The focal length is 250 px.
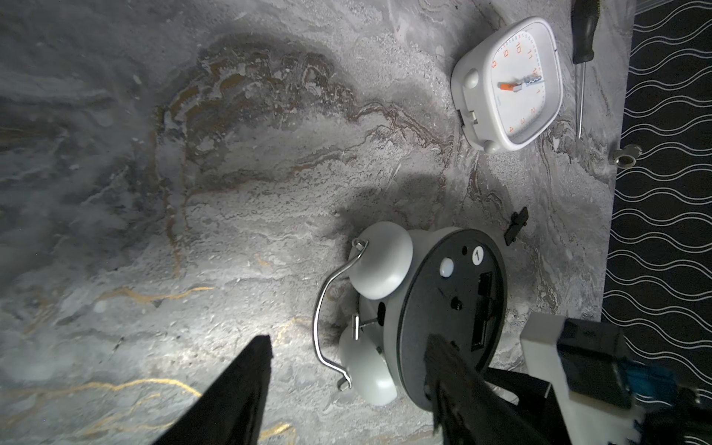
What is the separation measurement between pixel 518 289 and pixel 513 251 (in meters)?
0.055

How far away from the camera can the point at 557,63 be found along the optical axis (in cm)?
22.3

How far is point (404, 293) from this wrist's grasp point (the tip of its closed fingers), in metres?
0.058

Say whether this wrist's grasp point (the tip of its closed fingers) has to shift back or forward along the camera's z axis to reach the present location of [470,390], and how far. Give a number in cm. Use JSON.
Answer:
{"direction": "back", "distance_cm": 3.0}

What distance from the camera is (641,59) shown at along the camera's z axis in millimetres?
526

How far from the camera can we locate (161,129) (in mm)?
122

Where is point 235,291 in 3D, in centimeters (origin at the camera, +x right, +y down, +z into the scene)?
(-6.7, 4.4, 14.5)

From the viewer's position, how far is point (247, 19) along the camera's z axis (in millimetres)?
138

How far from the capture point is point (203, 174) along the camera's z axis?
13.3cm

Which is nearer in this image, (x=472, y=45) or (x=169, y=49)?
(x=169, y=49)

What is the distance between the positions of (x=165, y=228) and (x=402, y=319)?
13.4 cm

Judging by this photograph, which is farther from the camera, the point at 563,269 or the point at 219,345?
the point at 563,269

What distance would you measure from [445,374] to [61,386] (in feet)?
0.538

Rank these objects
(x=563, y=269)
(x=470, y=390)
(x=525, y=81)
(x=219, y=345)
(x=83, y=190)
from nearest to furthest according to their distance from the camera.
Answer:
(x=470, y=390) < (x=83, y=190) < (x=219, y=345) < (x=525, y=81) < (x=563, y=269)

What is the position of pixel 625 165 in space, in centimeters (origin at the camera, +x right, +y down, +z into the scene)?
(50.9, -7.9, 46.0)

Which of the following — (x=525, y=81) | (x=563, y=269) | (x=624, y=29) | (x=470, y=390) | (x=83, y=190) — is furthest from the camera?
(x=624, y=29)

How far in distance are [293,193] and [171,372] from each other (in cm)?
11.1

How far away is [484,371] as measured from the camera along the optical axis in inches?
7.38

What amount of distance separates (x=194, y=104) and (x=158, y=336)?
0.372 ft

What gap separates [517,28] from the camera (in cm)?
20.0

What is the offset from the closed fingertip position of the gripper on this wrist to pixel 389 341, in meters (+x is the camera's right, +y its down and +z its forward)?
(0.023, 0.021, 0.051)

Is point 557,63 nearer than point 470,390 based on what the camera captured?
No

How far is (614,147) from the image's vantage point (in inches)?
19.35

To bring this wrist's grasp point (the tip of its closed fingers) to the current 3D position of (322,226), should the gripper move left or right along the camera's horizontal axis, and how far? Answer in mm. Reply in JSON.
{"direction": "left", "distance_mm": 20}

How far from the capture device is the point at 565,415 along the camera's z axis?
0.158 m

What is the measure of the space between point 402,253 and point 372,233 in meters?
0.024

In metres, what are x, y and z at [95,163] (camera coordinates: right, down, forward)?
(-0.114, -0.020, 0.111)
